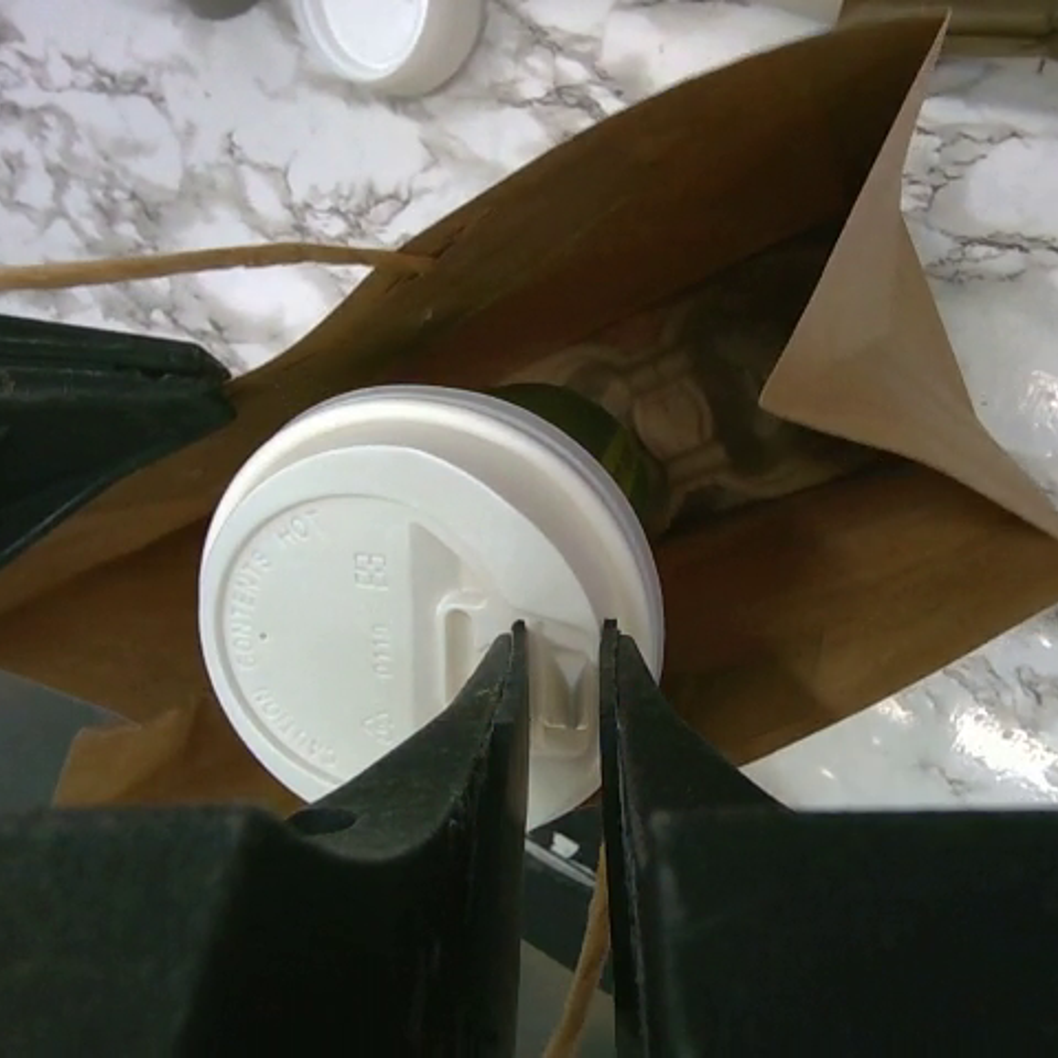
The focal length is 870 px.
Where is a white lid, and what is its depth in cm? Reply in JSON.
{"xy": [415, 519], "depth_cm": 14.5}
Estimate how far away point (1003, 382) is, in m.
0.411
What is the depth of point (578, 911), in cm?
51.5
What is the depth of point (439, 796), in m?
0.079
